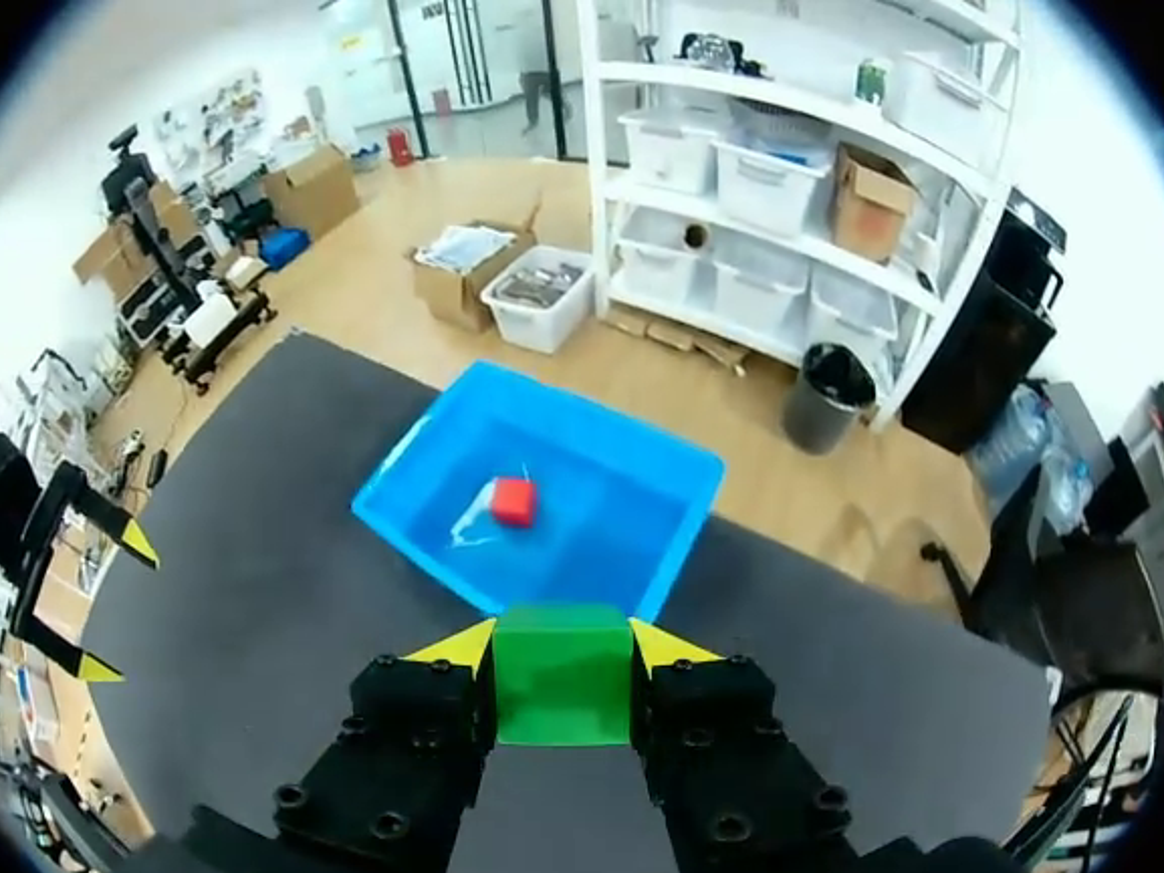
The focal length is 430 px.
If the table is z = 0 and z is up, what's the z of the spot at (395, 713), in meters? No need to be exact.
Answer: 0.24 m.
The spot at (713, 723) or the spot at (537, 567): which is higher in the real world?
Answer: The spot at (713, 723).
